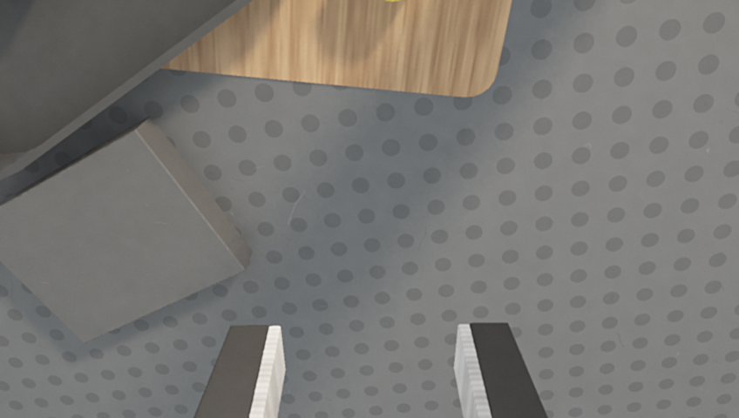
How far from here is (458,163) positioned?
1.138 ft

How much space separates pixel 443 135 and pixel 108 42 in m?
0.200

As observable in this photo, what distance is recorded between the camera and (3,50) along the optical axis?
0.316 metres

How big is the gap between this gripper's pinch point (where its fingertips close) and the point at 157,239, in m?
0.276

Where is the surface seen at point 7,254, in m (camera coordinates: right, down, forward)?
(-0.236, 0.030, 0.361)

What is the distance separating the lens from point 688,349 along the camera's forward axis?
416 mm

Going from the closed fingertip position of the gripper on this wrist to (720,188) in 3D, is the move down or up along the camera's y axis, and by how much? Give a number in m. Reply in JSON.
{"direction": "up", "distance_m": 0.041}

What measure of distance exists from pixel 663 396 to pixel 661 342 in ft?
0.193

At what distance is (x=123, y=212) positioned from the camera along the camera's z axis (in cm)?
34.3

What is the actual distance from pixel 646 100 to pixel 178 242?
297mm

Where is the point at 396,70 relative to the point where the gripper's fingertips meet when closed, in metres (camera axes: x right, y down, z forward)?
(0.015, -0.107, 0.207)

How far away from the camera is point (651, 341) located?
41.3 cm

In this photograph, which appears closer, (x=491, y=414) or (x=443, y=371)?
(x=491, y=414)

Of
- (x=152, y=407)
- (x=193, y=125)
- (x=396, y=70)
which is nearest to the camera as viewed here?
(x=396, y=70)

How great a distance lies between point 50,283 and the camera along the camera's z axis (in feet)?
1.220

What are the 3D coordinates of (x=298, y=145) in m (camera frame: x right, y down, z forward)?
(-0.044, -0.039, 0.344)

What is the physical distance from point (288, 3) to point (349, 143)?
8.8cm

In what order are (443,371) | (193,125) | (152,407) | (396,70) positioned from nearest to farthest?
(396,70) < (193,125) < (443,371) < (152,407)

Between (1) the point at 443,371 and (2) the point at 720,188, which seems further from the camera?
(1) the point at 443,371

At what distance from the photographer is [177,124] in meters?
0.339

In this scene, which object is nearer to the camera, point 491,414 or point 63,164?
point 491,414

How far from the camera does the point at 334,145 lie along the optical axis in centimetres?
34.3

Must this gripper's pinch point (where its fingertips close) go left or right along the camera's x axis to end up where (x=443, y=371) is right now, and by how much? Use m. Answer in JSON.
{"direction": "right", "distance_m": 0.058}

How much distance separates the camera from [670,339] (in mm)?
412

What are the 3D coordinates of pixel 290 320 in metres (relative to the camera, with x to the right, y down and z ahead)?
(-0.059, 0.083, 0.413)

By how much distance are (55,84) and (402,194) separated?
0.714 ft

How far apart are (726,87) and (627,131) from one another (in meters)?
0.057
